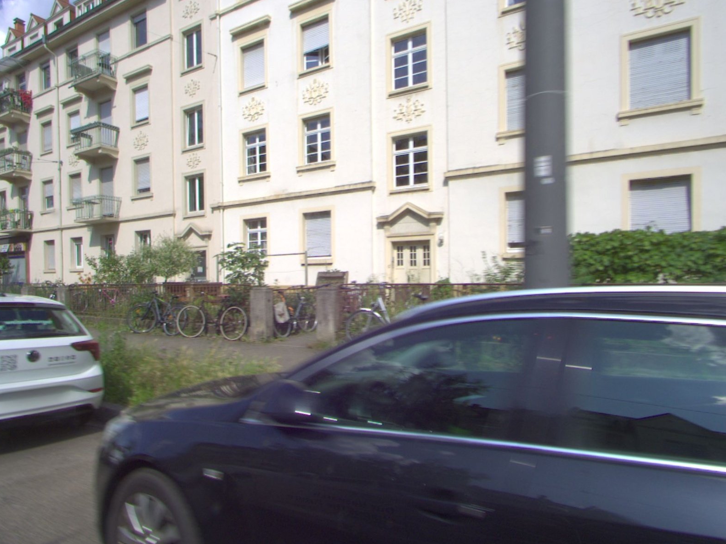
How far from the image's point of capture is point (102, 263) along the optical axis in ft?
72.1

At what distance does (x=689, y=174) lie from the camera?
10798 millimetres

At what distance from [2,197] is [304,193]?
24.2m

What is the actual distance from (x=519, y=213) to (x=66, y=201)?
23.2 m

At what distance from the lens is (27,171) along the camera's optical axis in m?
24.9

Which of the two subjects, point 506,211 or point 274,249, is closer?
point 506,211

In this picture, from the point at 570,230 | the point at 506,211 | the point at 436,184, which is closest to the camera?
the point at 570,230

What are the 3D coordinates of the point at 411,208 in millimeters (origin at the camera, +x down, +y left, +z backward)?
(-1869, -1444, -13904)

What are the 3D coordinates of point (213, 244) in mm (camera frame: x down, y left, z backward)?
(-1069, 6154, -18250)

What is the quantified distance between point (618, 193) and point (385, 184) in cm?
635

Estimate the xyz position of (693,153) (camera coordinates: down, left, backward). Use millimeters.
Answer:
(-2576, -7463, -10788)

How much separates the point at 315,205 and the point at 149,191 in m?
13.7

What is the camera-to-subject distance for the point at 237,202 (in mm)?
17346

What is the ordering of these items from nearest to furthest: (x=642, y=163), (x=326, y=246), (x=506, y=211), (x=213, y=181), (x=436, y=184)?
(x=642, y=163) → (x=506, y=211) → (x=436, y=184) → (x=326, y=246) → (x=213, y=181)

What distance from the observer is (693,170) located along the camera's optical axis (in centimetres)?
1079

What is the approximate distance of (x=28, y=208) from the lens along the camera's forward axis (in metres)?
26.4

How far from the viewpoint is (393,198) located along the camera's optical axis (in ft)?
47.3

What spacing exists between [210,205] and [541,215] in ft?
55.1

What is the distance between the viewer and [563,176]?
10.9ft

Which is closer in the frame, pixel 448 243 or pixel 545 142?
pixel 545 142

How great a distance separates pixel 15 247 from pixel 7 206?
4.18 metres

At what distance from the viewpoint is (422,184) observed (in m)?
14.1

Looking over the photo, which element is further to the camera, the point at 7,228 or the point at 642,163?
the point at 7,228
